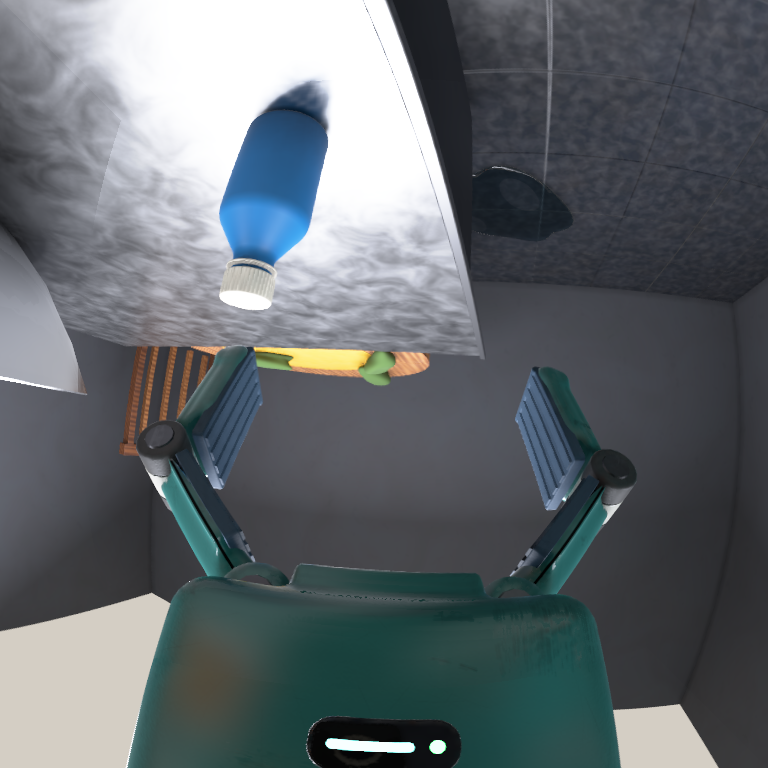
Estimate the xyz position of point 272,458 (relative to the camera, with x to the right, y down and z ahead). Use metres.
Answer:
(-0.725, 0.485, 2.432)

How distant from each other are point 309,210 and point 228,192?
52mm

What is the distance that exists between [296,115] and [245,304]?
0.425ft

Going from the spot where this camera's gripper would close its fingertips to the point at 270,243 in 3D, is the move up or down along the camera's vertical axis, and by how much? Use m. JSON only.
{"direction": "up", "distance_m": 0.082}

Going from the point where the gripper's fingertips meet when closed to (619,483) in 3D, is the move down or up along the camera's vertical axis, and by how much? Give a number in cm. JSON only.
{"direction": "down", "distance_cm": 2.6}

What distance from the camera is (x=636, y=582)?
166.5cm

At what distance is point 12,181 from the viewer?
0.770 ft

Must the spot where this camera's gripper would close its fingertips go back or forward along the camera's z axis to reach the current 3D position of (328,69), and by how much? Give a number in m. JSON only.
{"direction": "forward", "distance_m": 0.037}

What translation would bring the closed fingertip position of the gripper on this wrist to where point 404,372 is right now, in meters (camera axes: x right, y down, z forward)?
(0.078, -0.045, 1.406)

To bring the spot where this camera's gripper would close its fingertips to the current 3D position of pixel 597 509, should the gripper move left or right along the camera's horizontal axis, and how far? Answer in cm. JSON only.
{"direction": "right", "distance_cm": 5.3}

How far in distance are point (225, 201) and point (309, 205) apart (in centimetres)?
5.2

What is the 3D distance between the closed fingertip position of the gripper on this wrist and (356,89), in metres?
0.187

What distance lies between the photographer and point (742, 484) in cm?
149.6

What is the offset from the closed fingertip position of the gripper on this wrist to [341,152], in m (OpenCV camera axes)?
(-0.034, -0.172, 0.117)

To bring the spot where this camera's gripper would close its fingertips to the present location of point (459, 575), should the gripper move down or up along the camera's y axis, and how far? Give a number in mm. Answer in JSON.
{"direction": "down", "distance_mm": 33}

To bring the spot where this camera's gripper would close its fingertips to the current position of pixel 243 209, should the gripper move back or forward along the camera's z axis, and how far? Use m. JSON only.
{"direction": "forward", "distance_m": 0.061}

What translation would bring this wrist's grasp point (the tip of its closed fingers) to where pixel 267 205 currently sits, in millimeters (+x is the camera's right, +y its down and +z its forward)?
(-69, -101, 62)

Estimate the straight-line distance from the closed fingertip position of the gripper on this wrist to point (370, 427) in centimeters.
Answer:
215.2

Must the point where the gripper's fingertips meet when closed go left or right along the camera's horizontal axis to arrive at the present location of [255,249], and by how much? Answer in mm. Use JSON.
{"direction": "left", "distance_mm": 77}

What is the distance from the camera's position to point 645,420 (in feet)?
5.942
